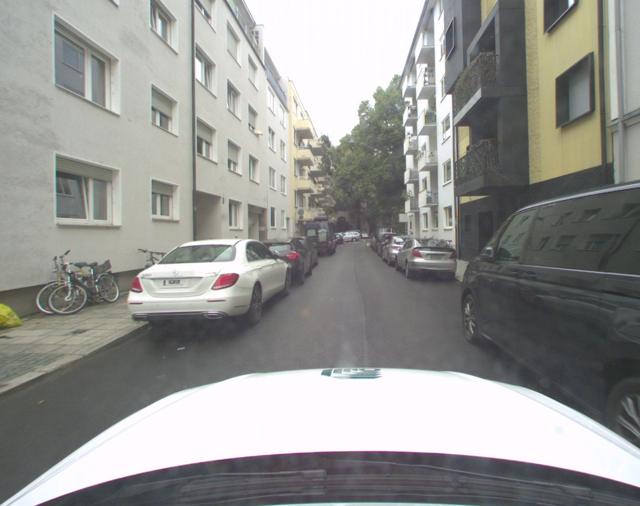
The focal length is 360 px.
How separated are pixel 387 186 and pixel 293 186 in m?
15.8

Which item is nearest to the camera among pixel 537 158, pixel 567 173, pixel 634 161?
pixel 634 161

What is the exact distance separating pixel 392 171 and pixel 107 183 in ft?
123

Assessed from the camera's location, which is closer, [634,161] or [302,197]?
[634,161]

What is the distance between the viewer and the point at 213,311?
541 centimetres

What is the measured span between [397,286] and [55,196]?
332 inches

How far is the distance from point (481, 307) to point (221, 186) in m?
13.8

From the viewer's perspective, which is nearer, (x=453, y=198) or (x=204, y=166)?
(x=204, y=166)

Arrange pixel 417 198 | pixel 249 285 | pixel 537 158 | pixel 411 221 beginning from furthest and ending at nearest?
1. pixel 411 221
2. pixel 417 198
3. pixel 537 158
4. pixel 249 285

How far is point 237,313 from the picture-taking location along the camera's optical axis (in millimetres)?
5790

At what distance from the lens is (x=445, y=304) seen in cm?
800

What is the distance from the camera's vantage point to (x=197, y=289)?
5584mm

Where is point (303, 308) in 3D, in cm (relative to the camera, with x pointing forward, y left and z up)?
(760, 32, -112)

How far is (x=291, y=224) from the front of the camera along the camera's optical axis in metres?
32.1

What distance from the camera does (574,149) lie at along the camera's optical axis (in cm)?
878

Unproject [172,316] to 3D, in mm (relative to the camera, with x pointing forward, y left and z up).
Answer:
(5514, 2119, -898)

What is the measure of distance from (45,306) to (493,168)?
40.3 ft

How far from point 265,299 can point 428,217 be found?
22.1 m

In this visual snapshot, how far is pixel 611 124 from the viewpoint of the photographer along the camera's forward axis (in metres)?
7.37

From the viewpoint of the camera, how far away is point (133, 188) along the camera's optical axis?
33.6 feet

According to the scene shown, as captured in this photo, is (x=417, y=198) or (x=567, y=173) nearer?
(x=567, y=173)

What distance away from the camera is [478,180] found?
1137 cm

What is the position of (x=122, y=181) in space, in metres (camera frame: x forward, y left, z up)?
(9.81, 5.13, 1.85)
